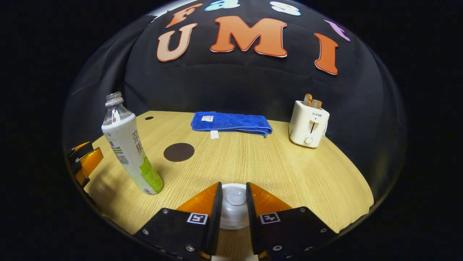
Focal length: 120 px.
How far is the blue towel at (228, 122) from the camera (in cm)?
55.7
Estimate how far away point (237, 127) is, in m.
0.492
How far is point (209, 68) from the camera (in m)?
0.516
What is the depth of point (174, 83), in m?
0.570
